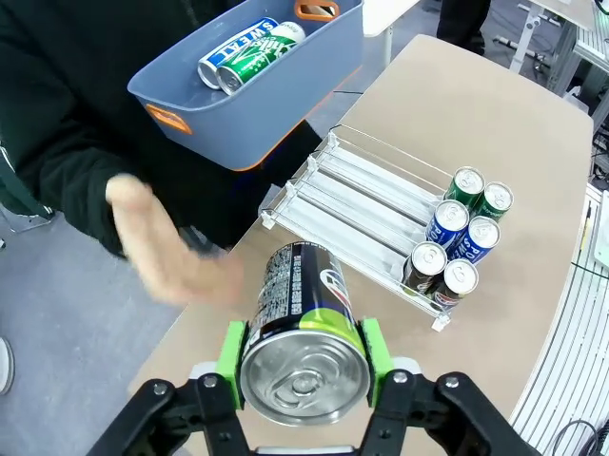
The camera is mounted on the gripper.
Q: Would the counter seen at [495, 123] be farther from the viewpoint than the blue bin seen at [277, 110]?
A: Yes
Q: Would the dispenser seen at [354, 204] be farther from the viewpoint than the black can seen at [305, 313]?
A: Yes
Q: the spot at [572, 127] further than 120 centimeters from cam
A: No
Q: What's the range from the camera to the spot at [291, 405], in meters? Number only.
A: 0.118
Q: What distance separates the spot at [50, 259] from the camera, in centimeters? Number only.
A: 169.2
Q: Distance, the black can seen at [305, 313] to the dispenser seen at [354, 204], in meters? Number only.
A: 0.534
